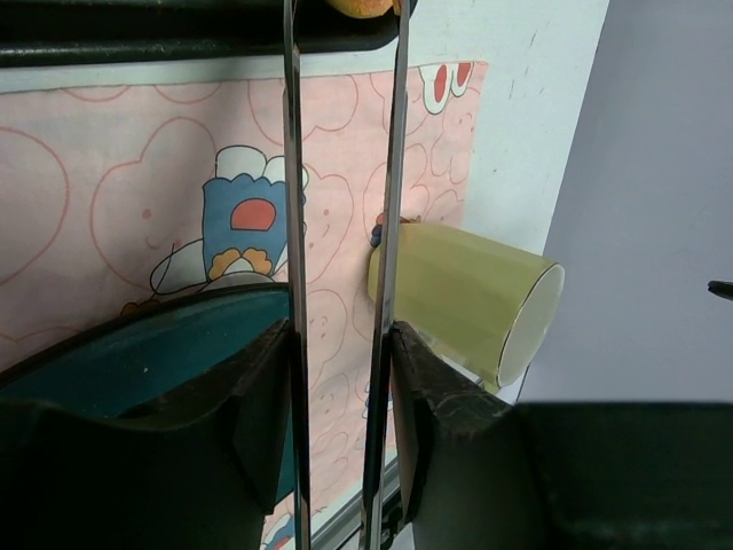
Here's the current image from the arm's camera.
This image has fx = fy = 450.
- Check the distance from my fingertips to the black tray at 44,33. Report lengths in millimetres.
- 123 millimetres
